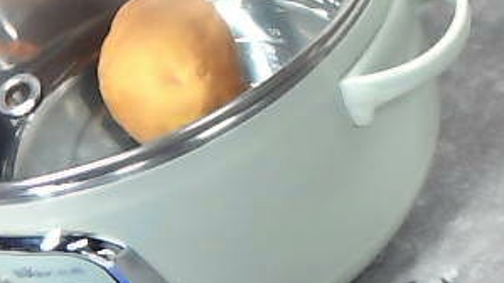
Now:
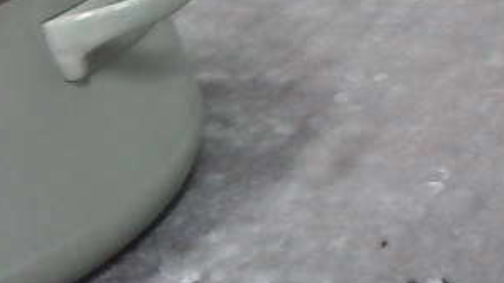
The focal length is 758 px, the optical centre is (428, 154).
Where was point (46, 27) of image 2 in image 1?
[343, 85]
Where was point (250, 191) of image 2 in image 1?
[485, 168]
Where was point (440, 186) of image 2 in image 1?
out of view
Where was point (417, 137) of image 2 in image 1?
out of view
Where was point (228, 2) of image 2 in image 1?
out of view
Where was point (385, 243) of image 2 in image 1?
out of view
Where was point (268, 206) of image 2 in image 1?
out of view
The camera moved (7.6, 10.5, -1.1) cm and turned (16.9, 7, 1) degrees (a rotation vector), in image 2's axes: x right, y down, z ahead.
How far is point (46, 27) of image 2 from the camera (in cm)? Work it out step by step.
Match in image 1: (343, 85)
Lens distortion: small
Without the rotation = (343, 85) rotated by (-16.9, -7, -1) degrees = (245, 315)
Shift in y = 315 − 27 = 288 px
Pixels from centre = 315 − 154 = 161 px
Depth = (focal length × move down − pixels from centre × move ahead) ÷ shift = (758 × 10.5 − 161 × (-1.1)) ÷ 288 = (7959 − (-177.1)) ÷ 288 = 8136.1 ÷ 288 = 28.3 cm
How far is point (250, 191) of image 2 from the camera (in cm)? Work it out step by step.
Match in image 1: (485, 168)
Lens distortion: small
Without the rotation = (485, 168) rotated by (-16.9, -7, -1) degrees = (394, 399)
Shift in y = 399 − 191 = 208 px
Pixels from centre = 399 − 154 = 245 px
Depth = (focal length × move down − pixels from centre × move ahead) ÷ shift = (758 × 10.5 − 245 × (-1.1)) ÷ 208 = (7959 − (-269.5)) ÷ 208 = 8228.5 ÷ 208 = 39.6 cm
